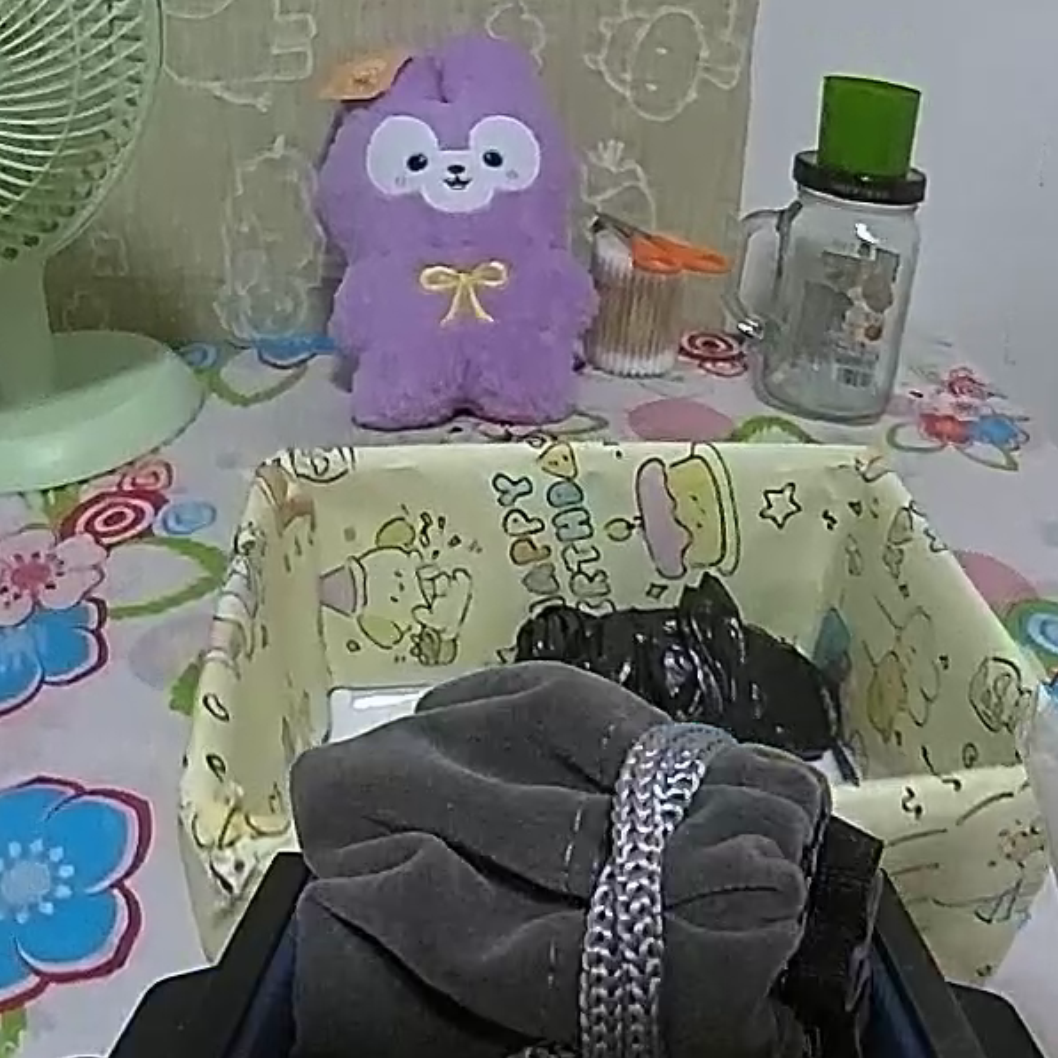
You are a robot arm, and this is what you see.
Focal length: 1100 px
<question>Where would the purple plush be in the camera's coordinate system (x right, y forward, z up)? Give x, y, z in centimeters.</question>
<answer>(-6.4, 52.9, 20.9)</answer>
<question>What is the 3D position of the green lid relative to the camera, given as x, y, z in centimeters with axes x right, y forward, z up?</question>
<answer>(14.7, 50.6, 24.6)</answer>
